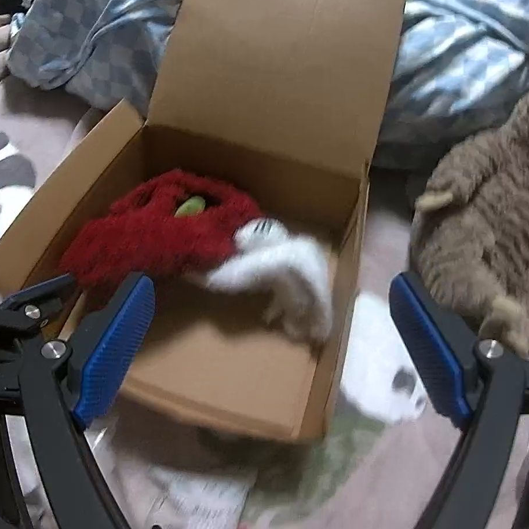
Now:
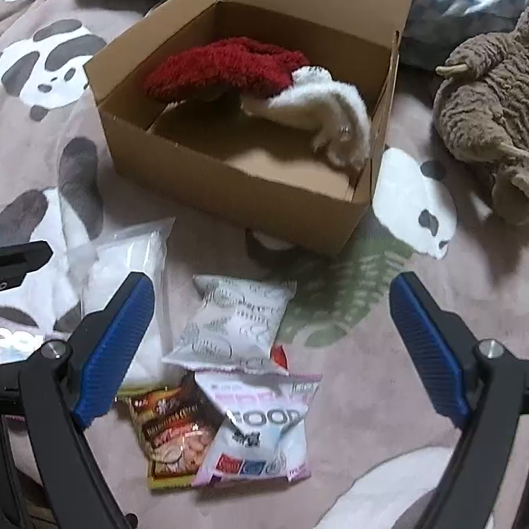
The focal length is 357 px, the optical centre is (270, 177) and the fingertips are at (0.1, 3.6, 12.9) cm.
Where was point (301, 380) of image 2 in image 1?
out of view
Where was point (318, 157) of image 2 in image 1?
[273, 327]
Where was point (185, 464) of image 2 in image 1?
out of view
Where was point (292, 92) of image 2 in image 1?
[234, 266]
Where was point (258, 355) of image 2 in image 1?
out of view
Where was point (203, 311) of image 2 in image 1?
[159, 510]
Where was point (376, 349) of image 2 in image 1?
[344, 524]
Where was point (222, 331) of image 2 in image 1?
out of view
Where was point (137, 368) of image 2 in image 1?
out of view
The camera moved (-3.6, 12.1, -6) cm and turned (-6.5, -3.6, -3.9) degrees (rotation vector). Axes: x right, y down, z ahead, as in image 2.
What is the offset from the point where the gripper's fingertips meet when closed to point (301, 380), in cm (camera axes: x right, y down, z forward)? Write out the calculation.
In image 1: out of view, so can't triangulate
Depth by eye ~ 24.9 cm
Right of the camera ~ 2.4 cm
Down from the camera ~ 16.1 cm
Offset = (right, down, depth) - fingertips = (2.4, 16.1, 24.9) - (0.1, 3.6, 12.9) = (2.3, 12.5, 12.0) cm
Would the fingertips close on that exact spot? no
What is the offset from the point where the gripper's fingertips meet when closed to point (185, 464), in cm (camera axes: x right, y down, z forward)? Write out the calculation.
In image 1: out of view, so can't triangulate
Depth by eye ~ 19.9 cm
Right of the camera ~ -6.5 cm
Down from the camera ~ 21.8 cm
Offset = (right, down, depth) - fingertips = (-6.5, 21.8, 19.9) - (0.1, 3.6, 12.9) = (-6.6, 18.2, 7.0) cm
Would the fingertips close on that exact spot? no
